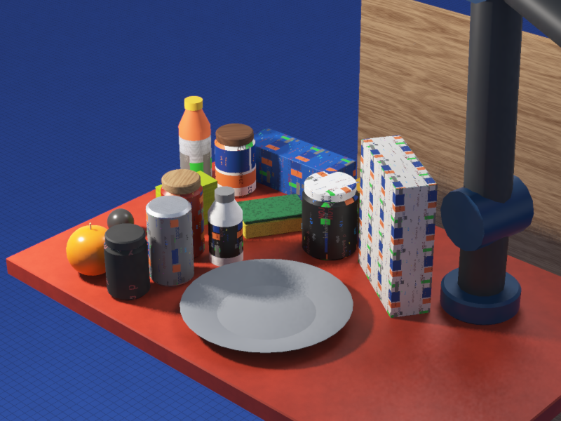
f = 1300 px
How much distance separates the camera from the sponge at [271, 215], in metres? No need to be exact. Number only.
2.0

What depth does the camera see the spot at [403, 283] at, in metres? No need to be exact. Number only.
1.8

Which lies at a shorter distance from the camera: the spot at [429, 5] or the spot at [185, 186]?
spot at [185, 186]

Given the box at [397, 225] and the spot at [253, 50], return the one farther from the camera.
spot at [253, 50]

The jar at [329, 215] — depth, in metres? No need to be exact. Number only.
1.9

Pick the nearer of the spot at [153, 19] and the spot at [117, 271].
spot at [117, 271]

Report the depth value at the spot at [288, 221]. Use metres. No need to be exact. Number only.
2.0

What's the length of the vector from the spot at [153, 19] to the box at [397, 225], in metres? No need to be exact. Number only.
3.4

